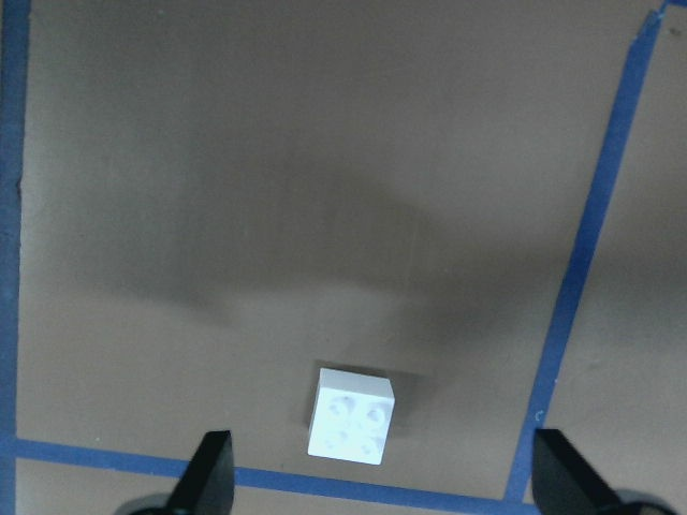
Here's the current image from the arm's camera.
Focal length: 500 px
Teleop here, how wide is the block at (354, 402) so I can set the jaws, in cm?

Width-wise, the block at (354, 402) comes in at 3.2 cm.

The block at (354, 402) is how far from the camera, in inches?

The estimated depth of the block at (354, 402) from the camera is 8.2 in.

